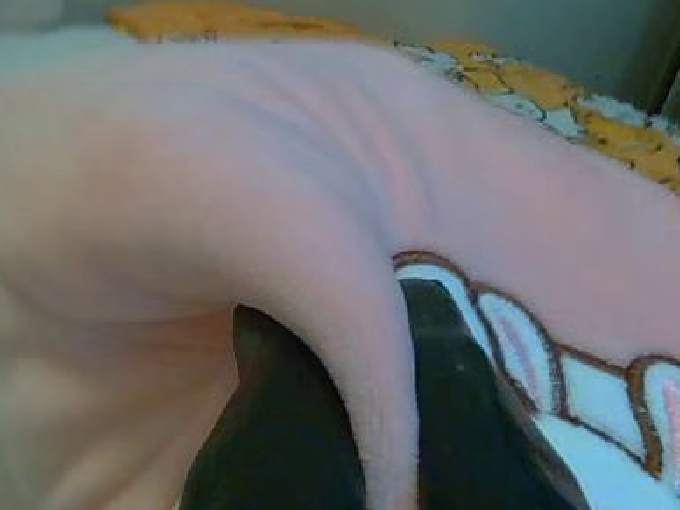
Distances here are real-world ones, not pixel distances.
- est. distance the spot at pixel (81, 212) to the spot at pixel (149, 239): 20 mm
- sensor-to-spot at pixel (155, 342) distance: 110 mm
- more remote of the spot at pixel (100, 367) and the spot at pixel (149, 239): the spot at pixel (100, 367)
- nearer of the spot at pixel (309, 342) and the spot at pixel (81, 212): the spot at pixel (309, 342)
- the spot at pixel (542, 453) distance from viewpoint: 62 mm
